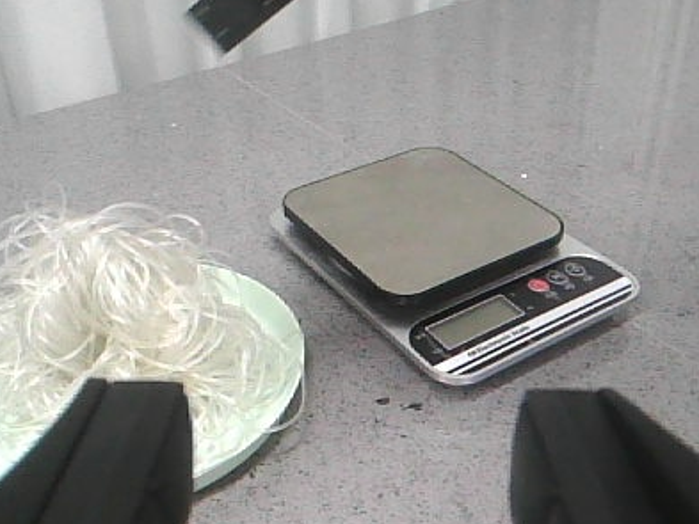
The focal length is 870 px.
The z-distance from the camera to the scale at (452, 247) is 509 mm.
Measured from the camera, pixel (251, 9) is 318 mm away.
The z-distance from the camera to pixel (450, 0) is 1011 mm.
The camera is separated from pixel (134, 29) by 813 mm.
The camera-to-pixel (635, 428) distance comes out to 98 mm.
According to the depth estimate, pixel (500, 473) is 415 mm from the camera.
